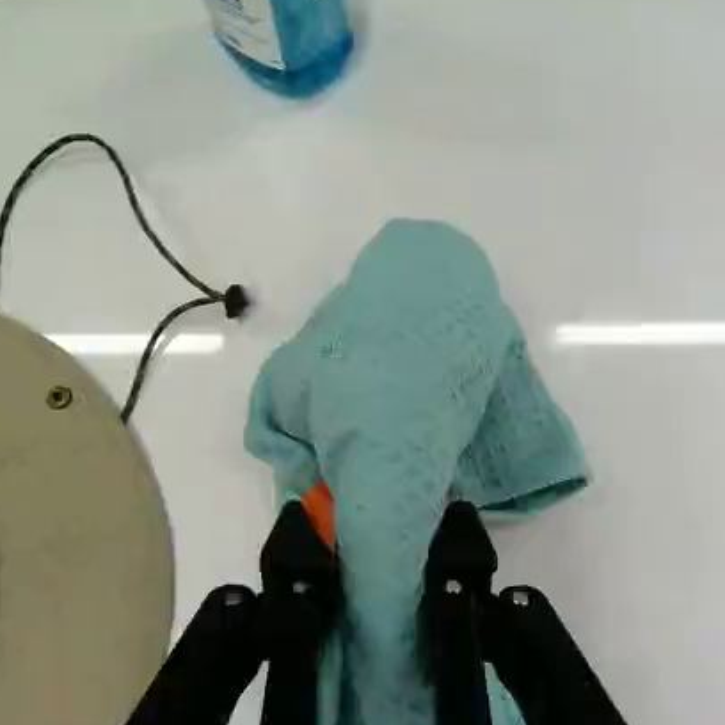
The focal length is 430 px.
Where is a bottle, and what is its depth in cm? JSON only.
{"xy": [279, 23], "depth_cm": 22.4}
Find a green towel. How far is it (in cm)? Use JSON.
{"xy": [406, 400], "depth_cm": 11.5}
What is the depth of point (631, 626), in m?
0.18
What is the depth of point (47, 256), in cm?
25.8
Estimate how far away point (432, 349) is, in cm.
12.3
